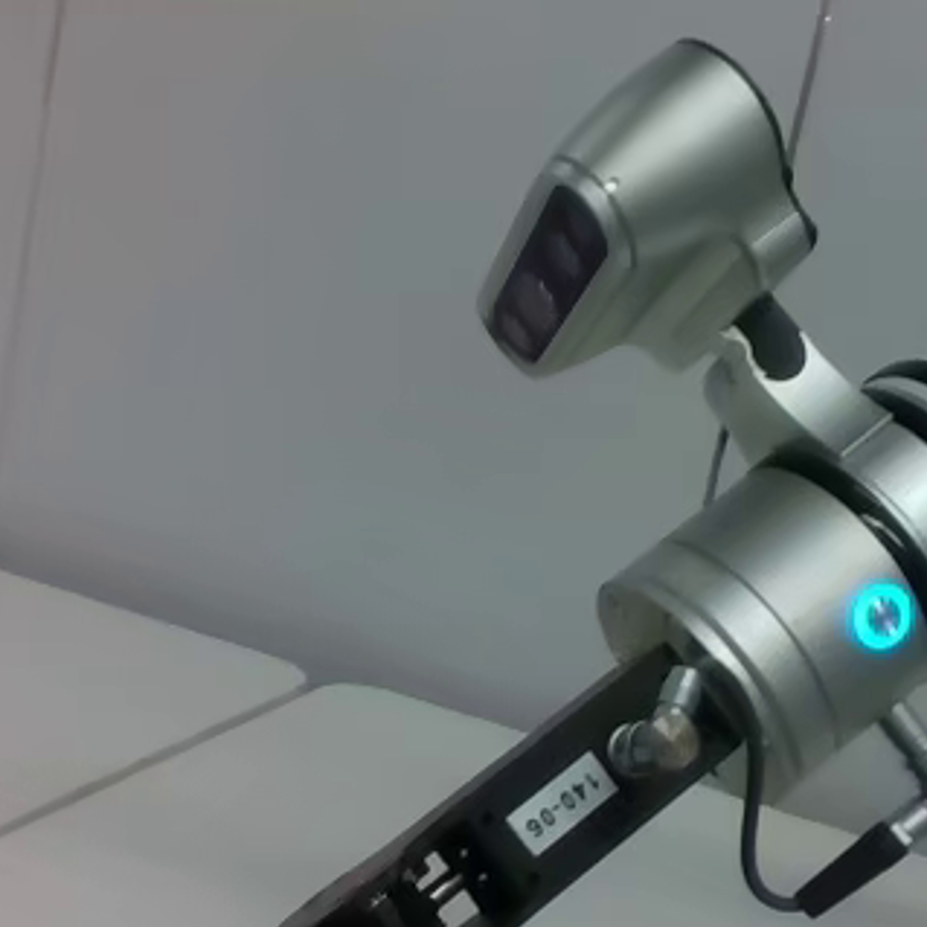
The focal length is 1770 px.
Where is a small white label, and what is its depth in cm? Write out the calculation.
Position in the image: (565, 803)
Edges: (519, 839), (602, 771)
Apparent span = √((602 - 519)² + (839 - 771)²) = 107 px
Physical span ≈ 2.5 cm
Depth = focal length · physical span / apparent span = 1770 · 2.5 / 107 = 41.4 cm
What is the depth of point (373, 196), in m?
0.888
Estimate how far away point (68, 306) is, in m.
0.945
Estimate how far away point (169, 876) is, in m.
0.625
